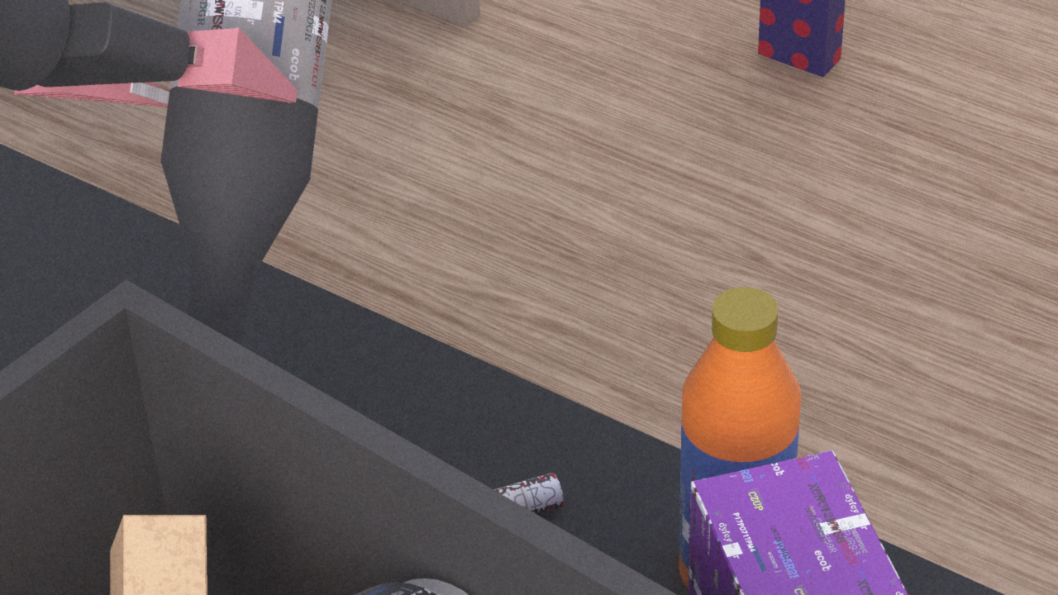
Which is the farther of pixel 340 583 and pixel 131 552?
pixel 340 583

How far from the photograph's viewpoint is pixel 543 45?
2897mm

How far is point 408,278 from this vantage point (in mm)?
2569

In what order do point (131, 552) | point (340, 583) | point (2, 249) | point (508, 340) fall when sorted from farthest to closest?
point (508, 340) > point (2, 249) > point (340, 583) > point (131, 552)

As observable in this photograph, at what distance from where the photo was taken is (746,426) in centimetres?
104.5

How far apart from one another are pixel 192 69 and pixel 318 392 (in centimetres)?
20.2

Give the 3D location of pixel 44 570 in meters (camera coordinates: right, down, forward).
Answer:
(-0.217, 0.122, 1.011)

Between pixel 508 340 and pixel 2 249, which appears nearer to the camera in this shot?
pixel 2 249

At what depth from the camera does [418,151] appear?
2742 millimetres

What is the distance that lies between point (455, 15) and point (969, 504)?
101.5cm

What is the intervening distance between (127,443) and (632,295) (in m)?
1.545

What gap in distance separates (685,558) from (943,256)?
1.503 m

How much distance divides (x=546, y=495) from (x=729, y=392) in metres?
0.164

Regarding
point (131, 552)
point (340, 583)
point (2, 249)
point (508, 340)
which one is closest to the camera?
point (131, 552)

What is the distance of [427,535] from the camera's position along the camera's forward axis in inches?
36.20

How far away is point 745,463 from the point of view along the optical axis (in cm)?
105.8

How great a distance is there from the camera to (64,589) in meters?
1.028

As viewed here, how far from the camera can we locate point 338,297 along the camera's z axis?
1.312 m

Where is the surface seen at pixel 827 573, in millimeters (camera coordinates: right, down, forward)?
(122, 113, 925)

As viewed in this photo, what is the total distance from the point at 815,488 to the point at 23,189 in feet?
2.072

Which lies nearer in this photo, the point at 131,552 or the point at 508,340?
the point at 131,552

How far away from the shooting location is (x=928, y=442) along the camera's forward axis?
7.713ft

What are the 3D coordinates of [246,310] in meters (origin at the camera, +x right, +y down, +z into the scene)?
(-0.142, 0.006, 1.140)
